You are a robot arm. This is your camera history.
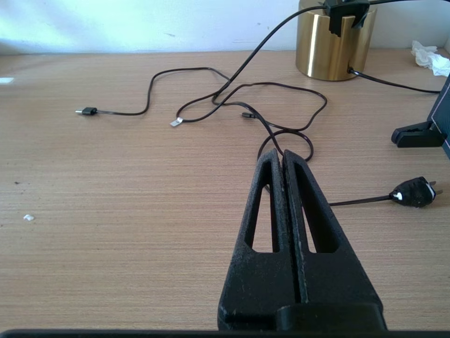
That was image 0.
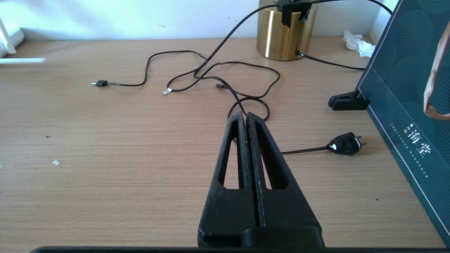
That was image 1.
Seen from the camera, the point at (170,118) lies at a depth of 38.2 centimeters.
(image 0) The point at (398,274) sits 26.2 centimeters from the camera.
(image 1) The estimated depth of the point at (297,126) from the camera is 36.7 centimeters.
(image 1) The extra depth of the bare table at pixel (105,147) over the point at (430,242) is 9.5 centimeters.
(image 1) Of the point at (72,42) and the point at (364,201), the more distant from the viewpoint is the point at (72,42).
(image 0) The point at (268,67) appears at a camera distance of 52.5 centimeters.
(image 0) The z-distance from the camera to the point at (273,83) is 48.8 centimeters.
